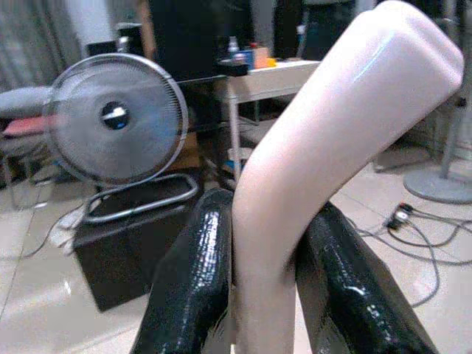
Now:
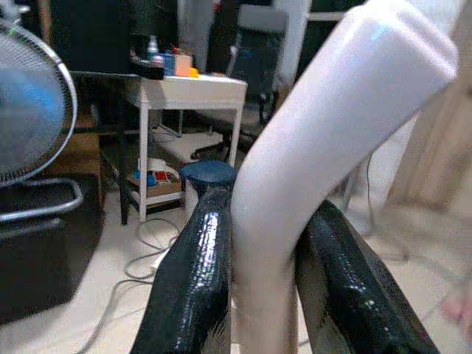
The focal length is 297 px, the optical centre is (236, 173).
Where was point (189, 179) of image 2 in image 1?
hidden
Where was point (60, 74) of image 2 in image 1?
[169, 87]
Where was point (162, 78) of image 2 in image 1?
[246, 73]
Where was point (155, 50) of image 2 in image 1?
[235, 49]
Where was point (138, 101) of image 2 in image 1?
[226, 98]
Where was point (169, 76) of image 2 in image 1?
[250, 70]
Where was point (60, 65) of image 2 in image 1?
[169, 79]
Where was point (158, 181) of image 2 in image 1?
hidden
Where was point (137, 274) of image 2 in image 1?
hidden
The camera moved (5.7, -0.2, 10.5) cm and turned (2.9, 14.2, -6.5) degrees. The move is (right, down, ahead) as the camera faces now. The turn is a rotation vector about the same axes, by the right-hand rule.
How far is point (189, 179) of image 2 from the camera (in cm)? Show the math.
Match in image 1: hidden, so can't triangulate
Depth by eye ≈ 122.6 cm
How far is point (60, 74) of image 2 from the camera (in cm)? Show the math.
Match in image 1: (169, 87)
Lens distortion: small
Without the rotation = (169, 87) rotated by (-2.9, -14.2, 6.5) degrees = (98, 84)
Shift in x = 98 - 60 = 38 px
Pixels from centre = 98 - 236 = -138 px
Depth = (focal length * move right - pixels from centre * move ahead) / shift = (297 * 5.7 - (-138) * 10.5) / 38 = (1692.9 - (-1449)) / 38 = 3141.9 / 38 = 82.7 cm
